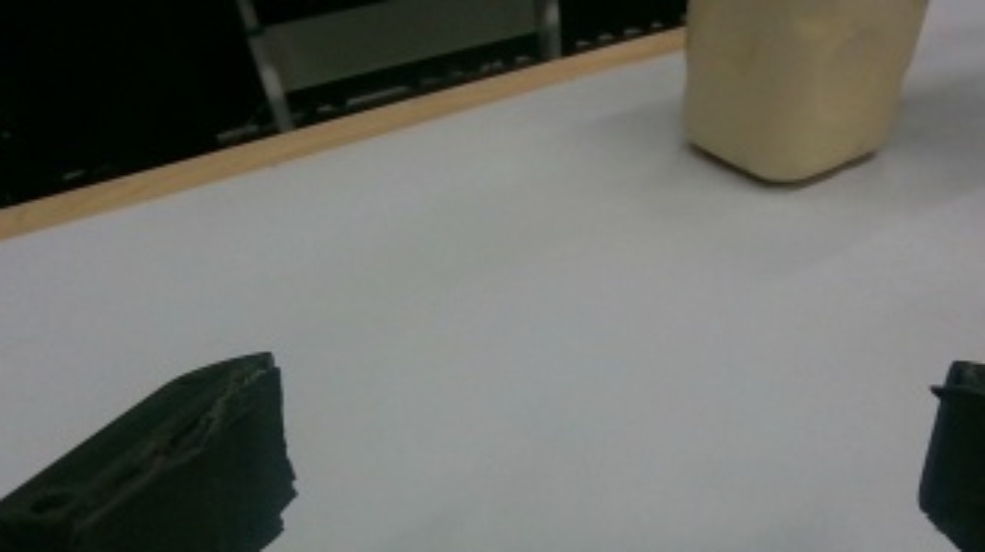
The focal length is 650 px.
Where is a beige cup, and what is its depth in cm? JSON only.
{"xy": [801, 64], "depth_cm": 26.6}
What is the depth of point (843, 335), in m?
0.23
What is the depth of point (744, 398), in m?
0.21
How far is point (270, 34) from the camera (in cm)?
147.7
